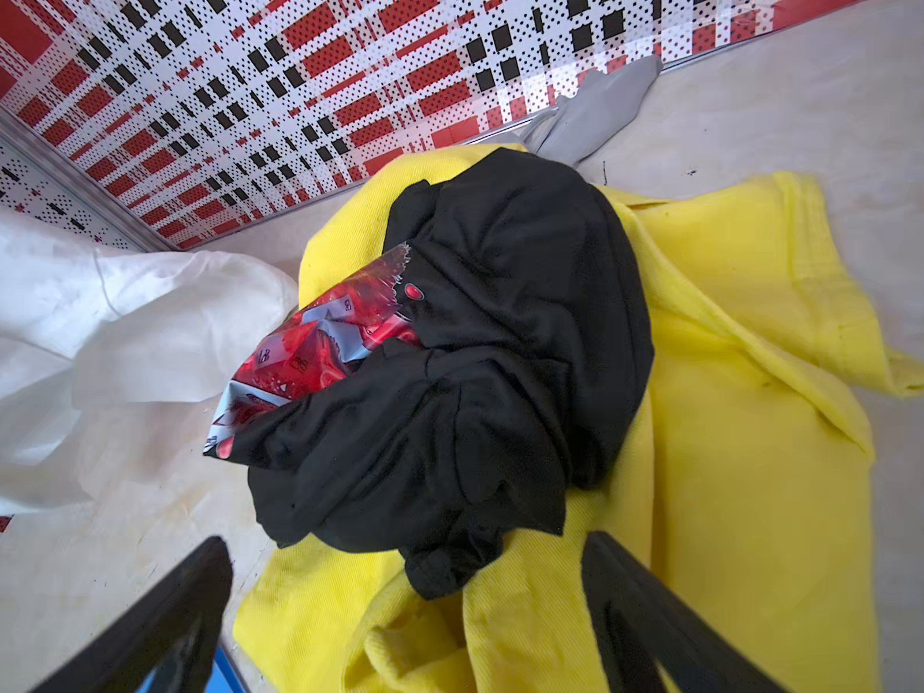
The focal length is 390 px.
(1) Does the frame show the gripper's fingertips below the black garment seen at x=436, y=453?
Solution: yep
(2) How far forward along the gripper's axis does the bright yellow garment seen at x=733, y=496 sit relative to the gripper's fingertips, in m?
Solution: 0.040 metres
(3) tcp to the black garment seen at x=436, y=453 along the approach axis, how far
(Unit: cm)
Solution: 6.9 centimetres
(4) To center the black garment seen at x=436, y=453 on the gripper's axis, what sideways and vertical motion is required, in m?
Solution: 0.014 metres to the right, 0.031 metres down
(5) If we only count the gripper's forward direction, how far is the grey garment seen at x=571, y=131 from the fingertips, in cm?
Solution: 34.2 centimetres
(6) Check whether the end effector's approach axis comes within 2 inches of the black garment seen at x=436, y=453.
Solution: yep
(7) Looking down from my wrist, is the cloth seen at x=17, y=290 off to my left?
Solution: yep
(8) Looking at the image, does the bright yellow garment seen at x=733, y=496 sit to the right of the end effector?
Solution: yep
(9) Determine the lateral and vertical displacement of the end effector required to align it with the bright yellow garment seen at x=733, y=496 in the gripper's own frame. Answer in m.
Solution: 0.121 metres to the right, 0.025 metres down
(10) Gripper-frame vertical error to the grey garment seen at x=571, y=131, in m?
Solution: 0.086 metres up
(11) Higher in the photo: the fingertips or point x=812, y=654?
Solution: the fingertips
